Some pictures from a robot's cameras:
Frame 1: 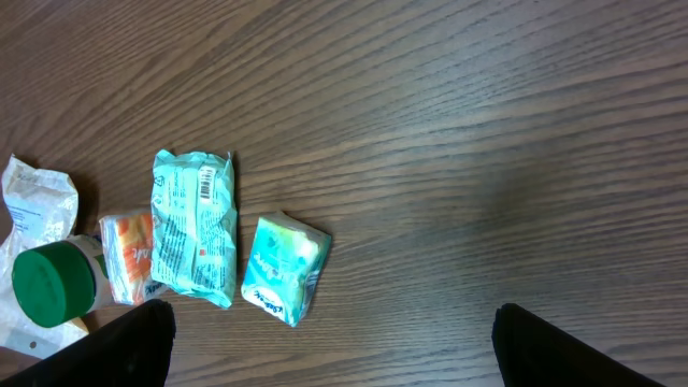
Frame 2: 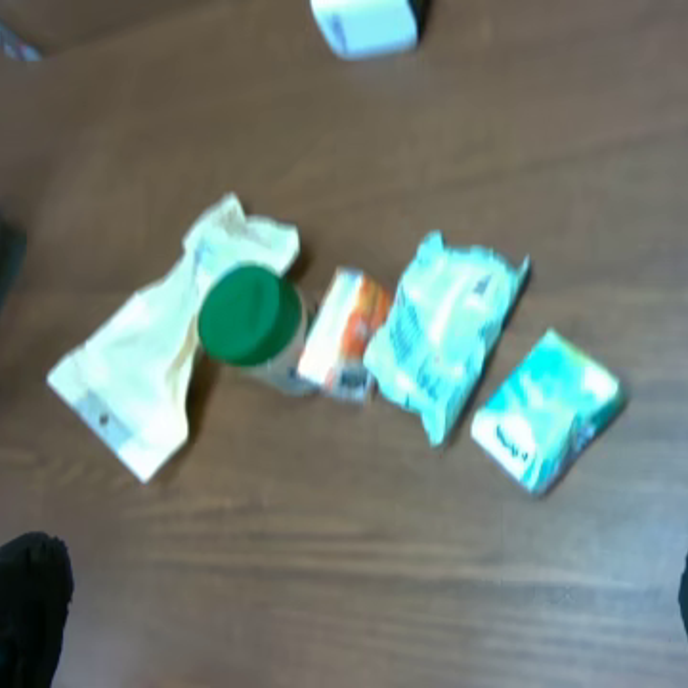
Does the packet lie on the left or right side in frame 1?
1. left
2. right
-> 1.
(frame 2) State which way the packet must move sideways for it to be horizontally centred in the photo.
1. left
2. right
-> 1.
